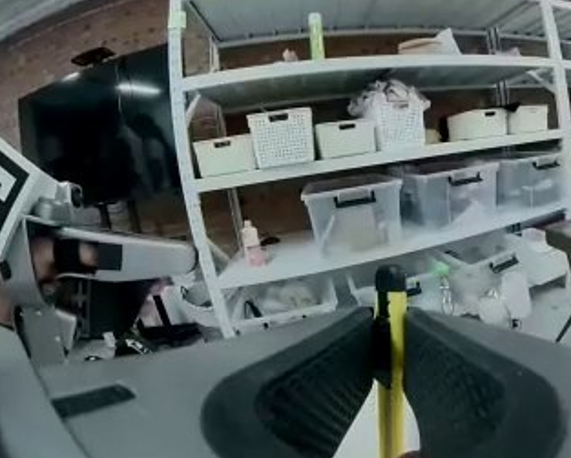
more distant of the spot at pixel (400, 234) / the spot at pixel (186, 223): the spot at pixel (186, 223)
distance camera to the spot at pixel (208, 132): 1.77 m
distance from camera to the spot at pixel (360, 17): 1.30 m
